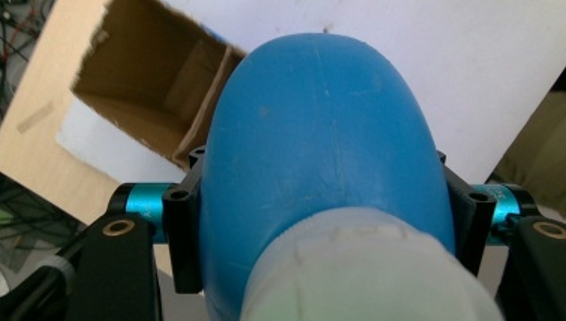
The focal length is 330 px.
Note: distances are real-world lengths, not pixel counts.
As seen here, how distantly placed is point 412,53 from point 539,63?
5.64 inches

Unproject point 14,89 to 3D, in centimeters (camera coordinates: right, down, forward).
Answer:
(-94.4, -25.0, 112.7)

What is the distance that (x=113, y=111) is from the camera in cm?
26.8

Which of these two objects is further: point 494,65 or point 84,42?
point 84,42

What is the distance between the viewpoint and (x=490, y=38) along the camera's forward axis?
1.213 feet

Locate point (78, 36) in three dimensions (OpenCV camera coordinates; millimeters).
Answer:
(-273, -165, 429)

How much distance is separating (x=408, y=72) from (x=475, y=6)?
103mm

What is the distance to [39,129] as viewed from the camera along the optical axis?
448 mm

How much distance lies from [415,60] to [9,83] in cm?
135.1

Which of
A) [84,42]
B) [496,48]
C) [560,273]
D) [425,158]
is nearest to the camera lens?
[560,273]

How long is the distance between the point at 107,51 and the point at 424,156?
0.896ft

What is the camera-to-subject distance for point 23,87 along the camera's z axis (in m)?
0.45

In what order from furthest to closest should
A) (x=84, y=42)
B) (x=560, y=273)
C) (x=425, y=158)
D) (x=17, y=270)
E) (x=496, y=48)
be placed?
(x=17, y=270) → (x=84, y=42) → (x=496, y=48) → (x=425, y=158) → (x=560, y=273)

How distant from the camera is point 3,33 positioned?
43.73 inches

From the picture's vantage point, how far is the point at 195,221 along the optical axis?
8.4cm

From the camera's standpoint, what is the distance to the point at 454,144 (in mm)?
387

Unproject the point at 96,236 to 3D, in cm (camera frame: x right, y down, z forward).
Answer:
(-4.0, 1.6, 6.9)

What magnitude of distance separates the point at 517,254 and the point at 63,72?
525 millimetres

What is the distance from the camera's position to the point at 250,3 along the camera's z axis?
1.281 ft

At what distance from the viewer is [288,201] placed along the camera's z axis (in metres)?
0.07

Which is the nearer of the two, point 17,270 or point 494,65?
point 494,65
